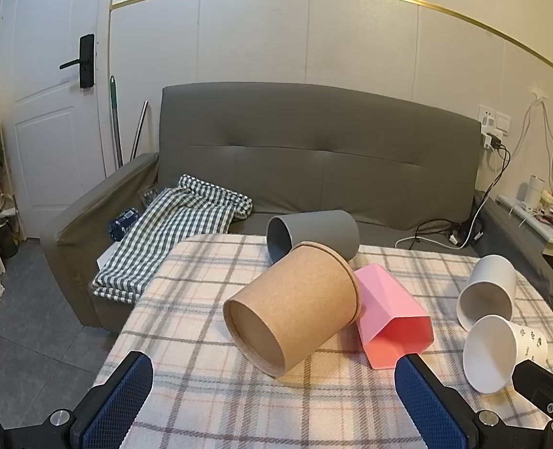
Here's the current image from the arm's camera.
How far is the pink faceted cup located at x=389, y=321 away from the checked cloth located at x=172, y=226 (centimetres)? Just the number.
68.3
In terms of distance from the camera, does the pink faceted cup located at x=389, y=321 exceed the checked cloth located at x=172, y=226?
no
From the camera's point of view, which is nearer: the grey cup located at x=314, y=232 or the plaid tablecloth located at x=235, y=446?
plaid tablecloth
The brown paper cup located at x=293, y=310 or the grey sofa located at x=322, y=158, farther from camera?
grey sofa
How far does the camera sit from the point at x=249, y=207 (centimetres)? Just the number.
97.0
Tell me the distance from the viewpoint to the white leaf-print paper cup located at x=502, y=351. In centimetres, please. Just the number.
19.3
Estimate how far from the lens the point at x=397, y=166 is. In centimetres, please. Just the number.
93.1
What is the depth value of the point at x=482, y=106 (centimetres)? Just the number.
90.5
